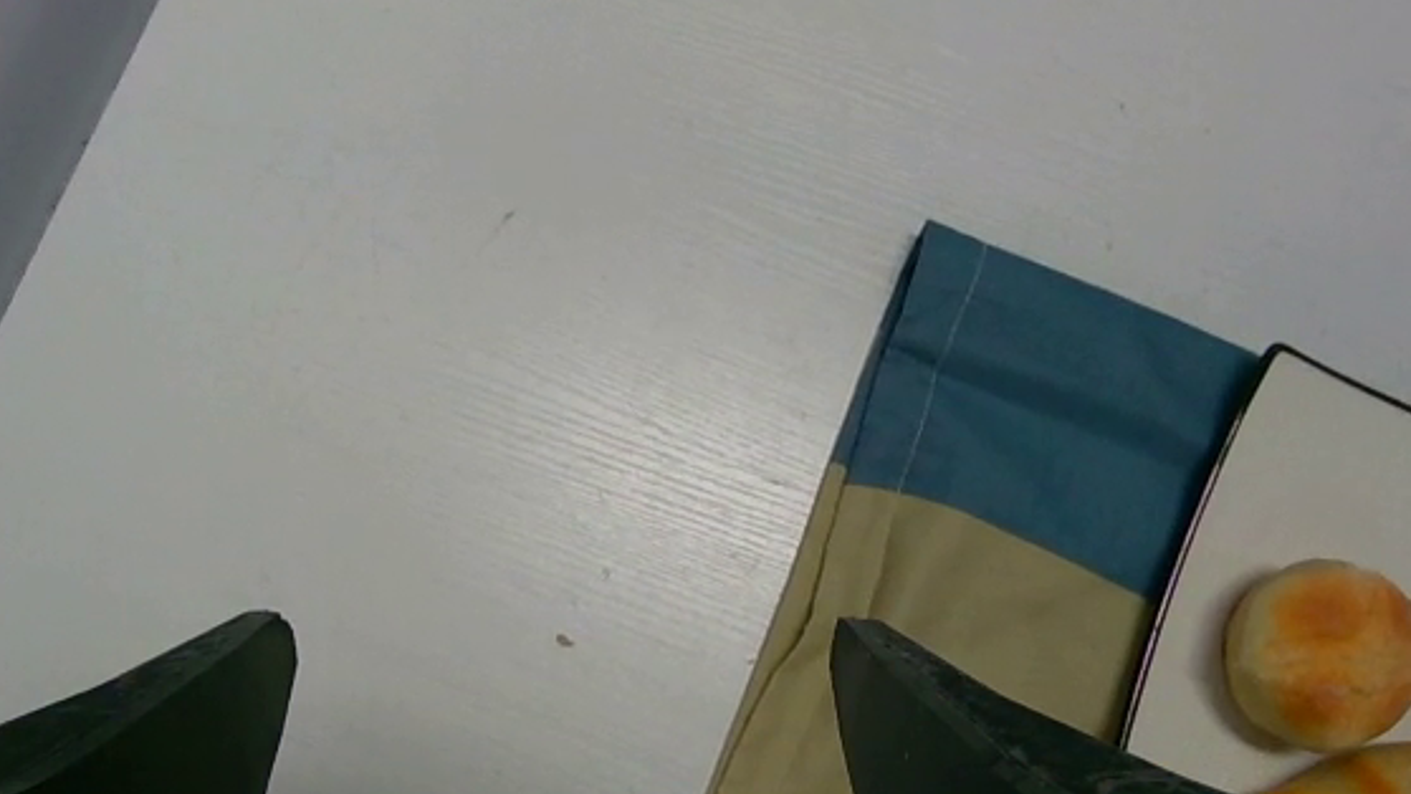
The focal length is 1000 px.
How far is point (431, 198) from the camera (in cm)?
39.9
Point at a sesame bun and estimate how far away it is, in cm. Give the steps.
Location: (1323, 638)
Endpoints: (1322, 562), (1322, 749)
Apparent span = 749 - 562 = 187 px
Real span ~ 6.6 cm
Distance = focal length * real span / apparent span = 1000 * 6.6 / 187 = 35.3 cm
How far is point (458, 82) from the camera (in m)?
0.404
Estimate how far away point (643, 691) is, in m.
0.378
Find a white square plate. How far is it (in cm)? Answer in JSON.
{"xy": [1316, 474], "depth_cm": 37.7}
